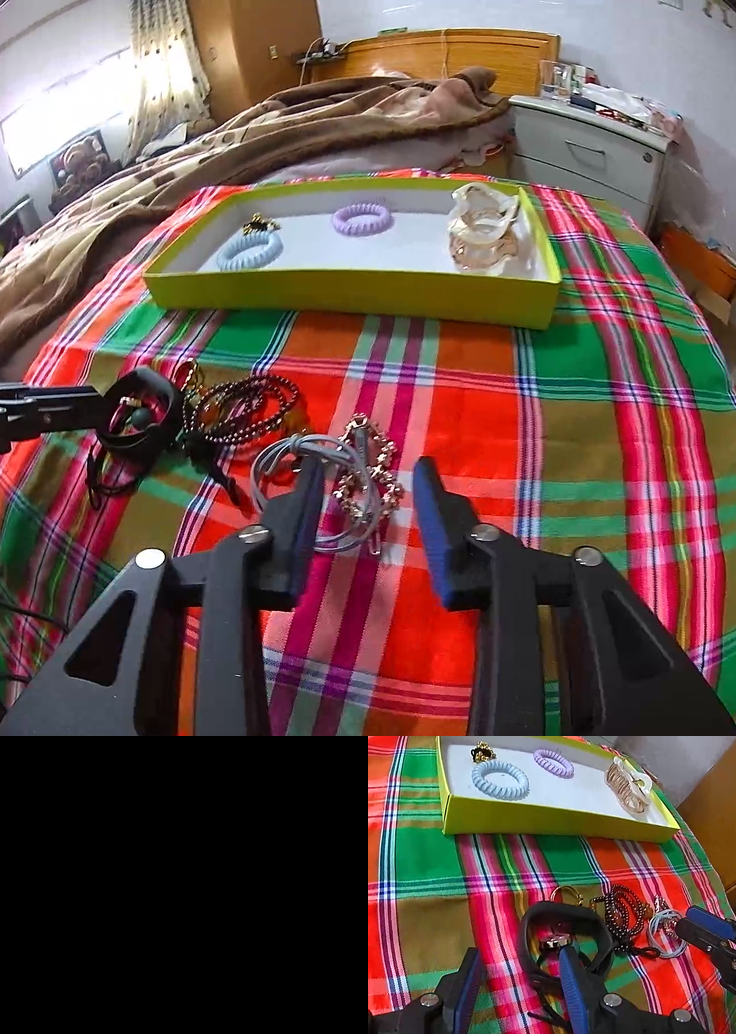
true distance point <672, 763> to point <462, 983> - 153 cm
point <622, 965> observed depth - 17 cm
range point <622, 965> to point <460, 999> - 13 cm
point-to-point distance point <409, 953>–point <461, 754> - 20 cm
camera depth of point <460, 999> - 8 cm
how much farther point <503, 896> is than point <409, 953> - 4 cm
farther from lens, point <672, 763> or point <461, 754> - Point <672, 763>
